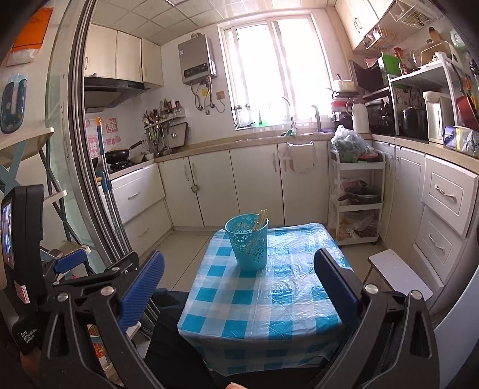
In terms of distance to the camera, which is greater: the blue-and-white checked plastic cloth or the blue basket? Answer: blue basket
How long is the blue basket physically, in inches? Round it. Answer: 7
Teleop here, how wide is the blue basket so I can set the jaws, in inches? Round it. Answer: 4
